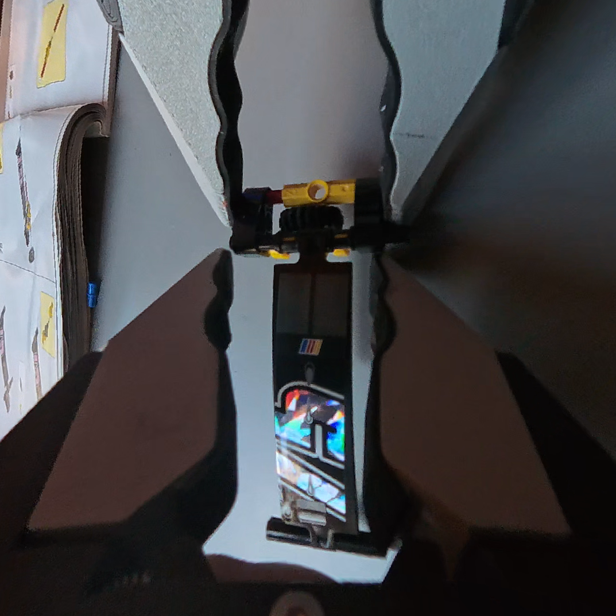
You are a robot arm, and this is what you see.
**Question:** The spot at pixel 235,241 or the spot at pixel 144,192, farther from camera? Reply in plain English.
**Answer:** The farther one is the spot at pixel 144,192.

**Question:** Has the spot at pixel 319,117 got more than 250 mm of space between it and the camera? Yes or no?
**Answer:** no

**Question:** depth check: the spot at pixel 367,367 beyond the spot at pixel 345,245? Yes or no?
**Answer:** yes

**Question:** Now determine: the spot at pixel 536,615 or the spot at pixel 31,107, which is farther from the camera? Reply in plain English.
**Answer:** The spot at pixel 31,107 is farther.

